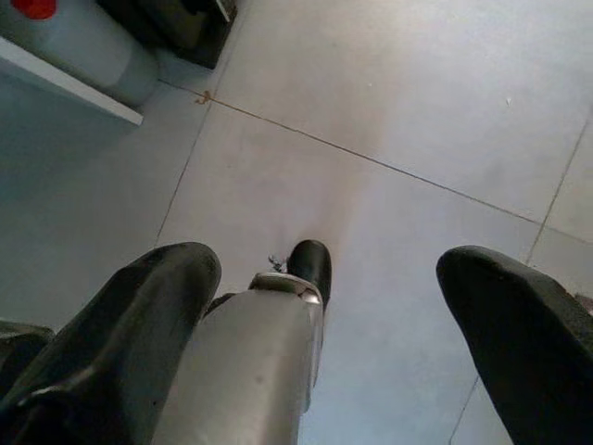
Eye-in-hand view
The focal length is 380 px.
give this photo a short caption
gripper held over a tiled floor
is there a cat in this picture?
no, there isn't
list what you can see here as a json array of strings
["tiled floor", "black gripper fingers", "silver object with a black tip", "container with a red cap", "white edge or panel", "dark object at the top"]
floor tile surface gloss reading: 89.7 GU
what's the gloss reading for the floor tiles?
89.7 GU
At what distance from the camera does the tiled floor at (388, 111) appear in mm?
618 mm.
